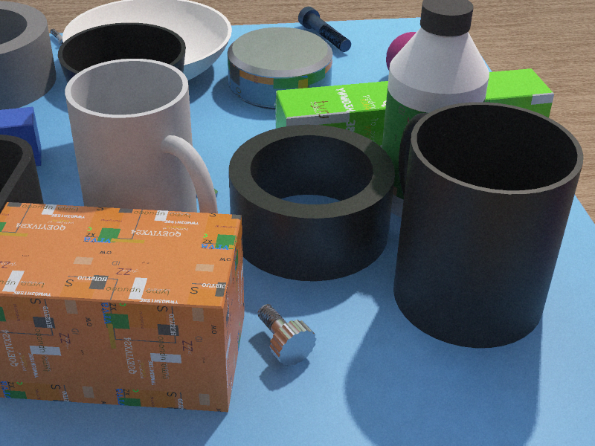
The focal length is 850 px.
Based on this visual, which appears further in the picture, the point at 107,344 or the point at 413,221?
the point at 413,221

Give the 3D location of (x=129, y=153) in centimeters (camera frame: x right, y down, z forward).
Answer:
(-9.0, -3.7, 45.3)

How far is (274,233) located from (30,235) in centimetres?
14.0

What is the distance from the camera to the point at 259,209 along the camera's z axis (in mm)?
492

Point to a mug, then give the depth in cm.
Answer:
(137, 142), 45.0 cm

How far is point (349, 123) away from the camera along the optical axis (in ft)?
1.927

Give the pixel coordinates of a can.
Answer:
(277, 64)

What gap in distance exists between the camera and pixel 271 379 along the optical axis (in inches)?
17.74

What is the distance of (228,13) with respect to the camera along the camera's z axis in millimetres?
2334

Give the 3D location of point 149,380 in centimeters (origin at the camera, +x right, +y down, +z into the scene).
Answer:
(-7.3, 7.9, 42.1)

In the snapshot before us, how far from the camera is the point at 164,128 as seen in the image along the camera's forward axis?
454 mm

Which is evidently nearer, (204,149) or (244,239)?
(244,239)

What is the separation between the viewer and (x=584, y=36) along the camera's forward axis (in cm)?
225.4

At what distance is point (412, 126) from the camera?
50.2 centimetres

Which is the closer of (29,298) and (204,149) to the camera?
(29,298)

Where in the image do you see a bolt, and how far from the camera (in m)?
(323,28), 0.763 m

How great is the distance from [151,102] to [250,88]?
170 millimetres

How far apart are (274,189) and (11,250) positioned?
0.201 meters

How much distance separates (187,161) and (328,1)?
6.734ft

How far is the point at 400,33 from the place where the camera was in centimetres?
78.7
